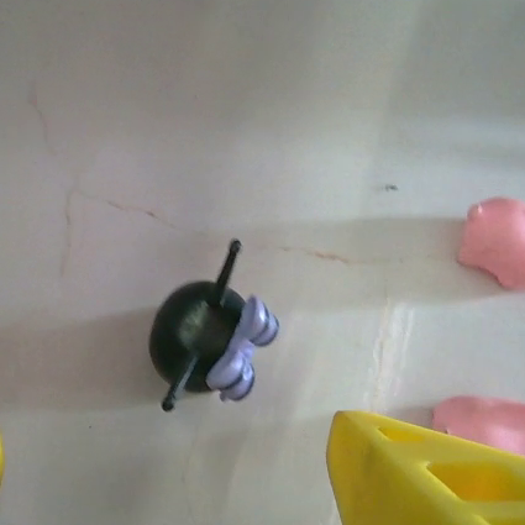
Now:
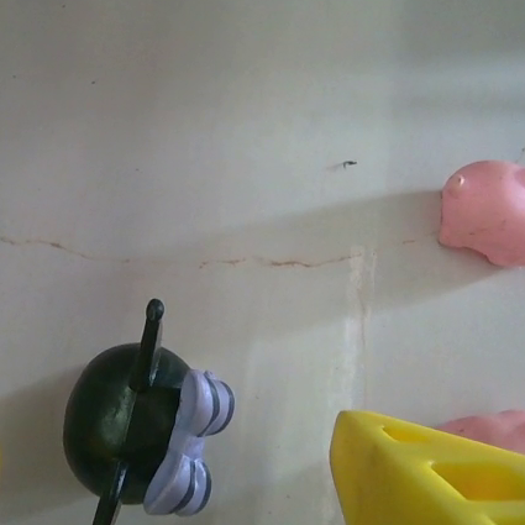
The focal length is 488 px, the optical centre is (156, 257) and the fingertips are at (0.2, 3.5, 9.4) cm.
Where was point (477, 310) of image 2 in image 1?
[483, 318]
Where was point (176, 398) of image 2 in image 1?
[237, 316]
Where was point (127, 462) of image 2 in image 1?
[198, 353]
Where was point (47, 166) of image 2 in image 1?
[152, 154]
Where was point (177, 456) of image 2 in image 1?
[234, 352]
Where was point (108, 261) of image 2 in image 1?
[188, 231]
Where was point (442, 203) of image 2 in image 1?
[464, 228]
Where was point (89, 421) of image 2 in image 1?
[171, 324]
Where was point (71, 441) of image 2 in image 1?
[155, 339]
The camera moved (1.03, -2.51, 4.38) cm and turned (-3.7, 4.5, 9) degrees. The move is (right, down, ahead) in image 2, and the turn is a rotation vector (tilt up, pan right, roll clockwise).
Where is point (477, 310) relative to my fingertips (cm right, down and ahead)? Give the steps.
Same point in image 1: (483, 318)
Lens distortion: small
Corrected for the turn = (483, 318) rotated by (3.7, -4.5, -9) degrees = (432, 238)
Shift in y = 238 − 310 = -72 px
Pixels from centre = 238 − 257 = -19 px
Depth = (focal length × move down − pixels from centre × move ahead) ÷ shift = (488 × (-2.51) − (-19) × 4.38) ÷ (-72) = (-1224.88 − (-83.22)) ÷ (-72) = -1141.66 ÷ (-72) = 15.9 cm
Right of the camera = (x − centre x) × depth ÷ focal length = (477 − 156) × 15.9 ÷ 488 = 10.5 cm
Down from the camera = (y − centre y) × depth ÷ focal length = (310 − 257) × 15.9 ÷ 488 = 1.7 cm
From the fingertips = (right, down, depth) − fingertips = (10.5, 1.7, 15.9) − (0.2, 3.5, 9.4) = (10.3, -1.8, 6.5) cm
Is that point where the fingertips would close? no
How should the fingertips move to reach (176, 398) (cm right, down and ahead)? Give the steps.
Same point in image 1: (237, 316)
Lens distortion: small
Corrected for the turn = (237, 316) rotated by (3.7, -4.5, -9) degrees = (204, 274)
Shift in y = 274 − 398 = -124 px
Pixels from centre = 274 − 257 = 17 px
Depth = (focal length × move down − pixels from centre × move ahead) ÷ shift = (488 × (-2.51) − 17 × 4.38) ÷ (-124) = (-1224.88 − 74.46) ÷ (-124) = -1299.34 ÷ (-124) = 10.5 cm
Right of the camera = (x − centre x) × depth ÷ focal length = (176 − 156) × 10.5 ÷ 488 = 0.4 cm
Down from the camera = (y − centre y) × depth ÷ focal length = (398 − 257) × 10.5 ÷ 488 = 3.0 cm
From the fingertips = (right, down, depth) − fingertips = (0.4, 3.0, 10.5) − (0.2, 3.5, 9.4) = (0.2, -0.5, 1.1) cm
Is that point where the fingertips would close? maybe
